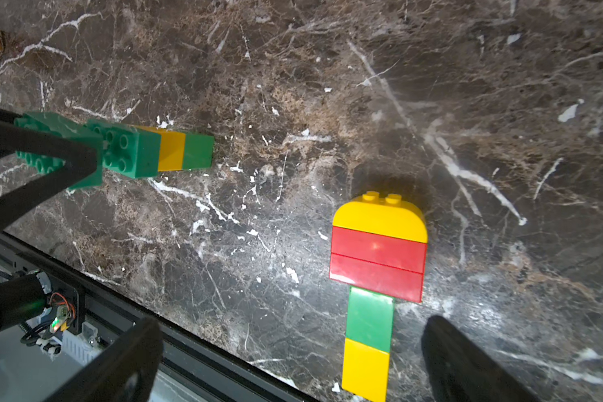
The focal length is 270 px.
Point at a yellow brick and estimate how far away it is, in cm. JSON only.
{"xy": [365, 366], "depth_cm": 19.9}
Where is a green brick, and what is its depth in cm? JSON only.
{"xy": [370, 306], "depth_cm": 19.5}
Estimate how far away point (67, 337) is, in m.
0.431
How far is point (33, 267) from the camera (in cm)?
46.0
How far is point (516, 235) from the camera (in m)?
0.182
